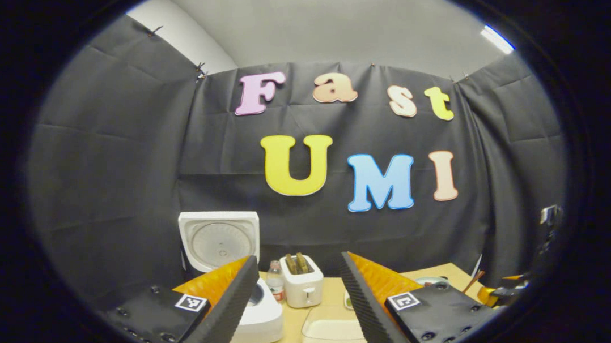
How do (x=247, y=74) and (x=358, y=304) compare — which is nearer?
(x=358, y=304)

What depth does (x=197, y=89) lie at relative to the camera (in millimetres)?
1010

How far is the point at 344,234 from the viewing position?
2.674ft

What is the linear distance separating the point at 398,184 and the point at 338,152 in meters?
0.360

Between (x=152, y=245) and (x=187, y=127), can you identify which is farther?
(x=187, y=127)

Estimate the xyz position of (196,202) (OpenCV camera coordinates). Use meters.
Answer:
(-0.606, 0.196, 0.862)

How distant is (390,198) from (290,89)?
0.884m

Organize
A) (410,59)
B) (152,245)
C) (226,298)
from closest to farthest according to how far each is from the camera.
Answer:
(226,298)
(152,245)
(410,59)

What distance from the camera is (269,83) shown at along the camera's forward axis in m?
0.996

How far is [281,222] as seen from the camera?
0.839 metres

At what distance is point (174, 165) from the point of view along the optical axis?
2.831 feet

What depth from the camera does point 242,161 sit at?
0.892m

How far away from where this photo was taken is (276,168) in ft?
2.847

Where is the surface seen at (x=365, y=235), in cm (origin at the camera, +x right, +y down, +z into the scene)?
(30.0, 35.6, 80.4)

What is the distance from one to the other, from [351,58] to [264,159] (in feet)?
8.063

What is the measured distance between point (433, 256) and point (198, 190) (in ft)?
4.680

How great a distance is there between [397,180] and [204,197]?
101.2 centimetres

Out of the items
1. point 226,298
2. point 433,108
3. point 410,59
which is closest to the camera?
point 226,298

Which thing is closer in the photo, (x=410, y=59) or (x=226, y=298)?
(x=226, y=298)

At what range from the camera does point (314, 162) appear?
858 millimetres

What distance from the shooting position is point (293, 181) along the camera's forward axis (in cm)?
85.5

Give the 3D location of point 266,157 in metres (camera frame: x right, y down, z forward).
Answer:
(-0.192, -0.082, 0.878)

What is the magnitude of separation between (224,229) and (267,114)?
723 mm
